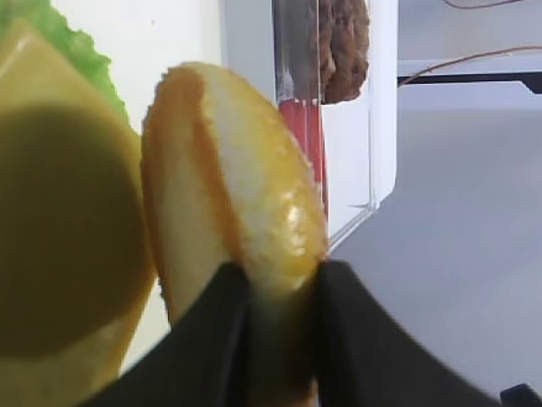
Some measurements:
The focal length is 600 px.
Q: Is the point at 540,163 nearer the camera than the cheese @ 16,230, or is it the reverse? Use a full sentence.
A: Looking at the point at 540,163 and the cheese @ 16,230, what sits nearer the lens is the cheese @ 16,230.
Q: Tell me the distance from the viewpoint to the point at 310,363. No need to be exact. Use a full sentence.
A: The picture puts the point at 310,363 at a depth of 11 cm.
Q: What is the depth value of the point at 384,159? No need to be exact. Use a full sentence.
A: The depth of the point at 384,159 is 69 cm.
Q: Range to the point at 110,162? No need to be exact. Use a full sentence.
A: The range from the camera to the point at 110,162 is 17 cm.
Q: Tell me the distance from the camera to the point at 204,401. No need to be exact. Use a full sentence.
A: The z-distance from the camera to the point at 204,401 is 7 cm.
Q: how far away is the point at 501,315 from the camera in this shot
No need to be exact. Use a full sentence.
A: Measured from the camera, the point at 501,315 is 190 cm away.
